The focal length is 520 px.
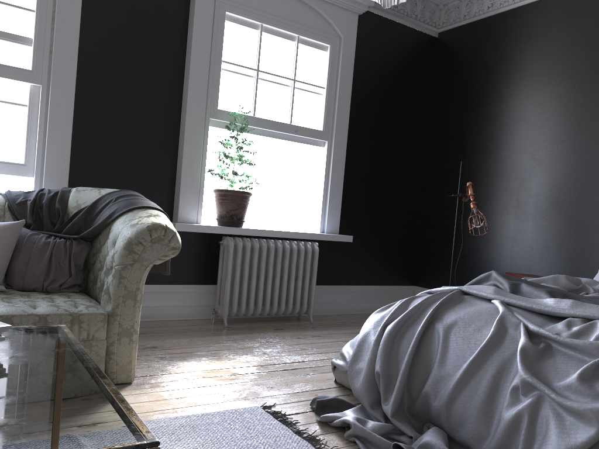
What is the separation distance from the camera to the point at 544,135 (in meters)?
5.24

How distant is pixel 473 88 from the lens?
6007 mm

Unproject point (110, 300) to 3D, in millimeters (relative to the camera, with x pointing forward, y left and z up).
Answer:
(3009, 1098, -379)

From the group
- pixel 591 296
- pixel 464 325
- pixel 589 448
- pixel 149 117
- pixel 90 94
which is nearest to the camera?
pixel 589 448

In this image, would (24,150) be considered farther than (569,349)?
Yes

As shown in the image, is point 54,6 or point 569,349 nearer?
point 569,349

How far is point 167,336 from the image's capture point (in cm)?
419

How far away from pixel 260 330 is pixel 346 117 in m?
2.49

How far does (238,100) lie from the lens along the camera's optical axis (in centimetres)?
499

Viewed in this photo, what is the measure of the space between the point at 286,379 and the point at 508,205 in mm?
3419

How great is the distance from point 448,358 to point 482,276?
96 cm

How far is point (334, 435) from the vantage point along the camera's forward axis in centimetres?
252

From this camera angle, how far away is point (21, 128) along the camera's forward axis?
13.3 feet

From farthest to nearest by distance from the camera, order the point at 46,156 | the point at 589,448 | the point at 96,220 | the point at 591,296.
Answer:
the point at 46,156
the point at 96,220
the point at 591,296
the point at 589,448

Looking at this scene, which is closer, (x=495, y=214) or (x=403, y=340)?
(x=403, y=340)

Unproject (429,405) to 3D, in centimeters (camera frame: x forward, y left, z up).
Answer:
(257, -64, -84)

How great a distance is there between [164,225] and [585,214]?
3.92m

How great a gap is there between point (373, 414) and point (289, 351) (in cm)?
147

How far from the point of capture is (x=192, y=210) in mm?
4750

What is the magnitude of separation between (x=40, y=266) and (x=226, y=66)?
2.61 meters

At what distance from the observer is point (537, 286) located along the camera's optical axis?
3.09 meters

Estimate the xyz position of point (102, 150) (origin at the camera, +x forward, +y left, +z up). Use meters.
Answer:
(4.41, 1.68, 0.72)

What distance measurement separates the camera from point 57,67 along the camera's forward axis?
4.06 meters
